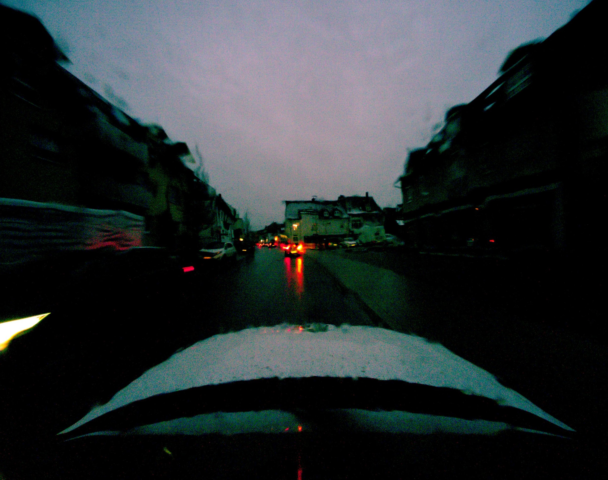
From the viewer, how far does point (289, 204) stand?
5936cm

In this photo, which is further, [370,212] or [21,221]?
[370,212]

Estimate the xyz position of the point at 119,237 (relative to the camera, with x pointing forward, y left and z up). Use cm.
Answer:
(678, 562, 3)

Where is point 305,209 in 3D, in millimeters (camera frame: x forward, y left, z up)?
(58506, 787, 7427)

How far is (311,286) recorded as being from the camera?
24.9 feet

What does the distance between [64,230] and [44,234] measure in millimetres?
405

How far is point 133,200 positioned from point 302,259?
48.1ft

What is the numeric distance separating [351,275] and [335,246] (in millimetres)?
24796

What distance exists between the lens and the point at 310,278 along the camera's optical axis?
9389 millimetres

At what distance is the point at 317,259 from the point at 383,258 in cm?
492

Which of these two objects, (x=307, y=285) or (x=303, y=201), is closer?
(x=307, y=285)

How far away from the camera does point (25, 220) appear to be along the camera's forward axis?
462 centimetres

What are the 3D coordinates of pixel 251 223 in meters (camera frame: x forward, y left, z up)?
(39.49, 9.84, 2.53)

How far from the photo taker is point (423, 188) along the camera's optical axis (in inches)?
749

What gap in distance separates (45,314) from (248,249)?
1192 inches

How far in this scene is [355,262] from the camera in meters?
13.9

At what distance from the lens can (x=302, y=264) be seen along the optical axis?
23.6 metres

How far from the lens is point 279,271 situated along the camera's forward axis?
1161cm

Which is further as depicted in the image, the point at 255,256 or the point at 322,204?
the point at 322,204

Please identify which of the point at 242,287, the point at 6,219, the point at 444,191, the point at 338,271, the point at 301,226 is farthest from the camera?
the point at 301,226

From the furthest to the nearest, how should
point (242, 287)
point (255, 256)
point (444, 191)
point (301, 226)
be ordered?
point (301, 226)
point (255, 256)
point (444, 191)
point (242, 287)

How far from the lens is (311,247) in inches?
1561

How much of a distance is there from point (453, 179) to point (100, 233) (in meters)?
18.2
